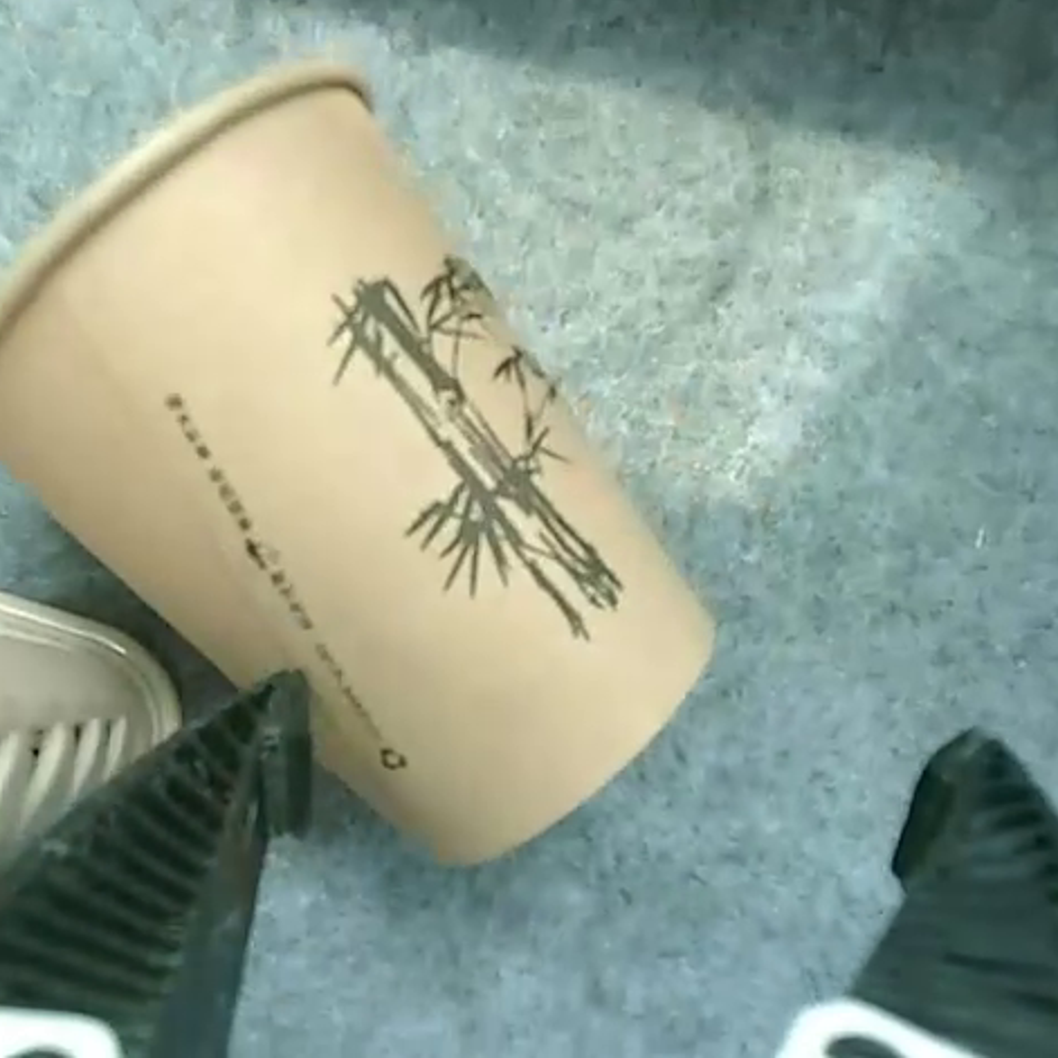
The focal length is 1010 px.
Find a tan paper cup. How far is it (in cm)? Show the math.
Pixel: (243, 367)
Edges: (84, 193), (671, 712)
Apparent span = sqrt((671 - 84)^2 + (712 - 193)^2) = 784 px
Physical span ≈ 8.6 cm
Depth = focal length * physical span / apparent span = 1010 * 8.6 / 784 = 11.1 cm
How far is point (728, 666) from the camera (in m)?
0.172
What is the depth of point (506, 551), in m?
0.112
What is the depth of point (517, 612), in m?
0.113
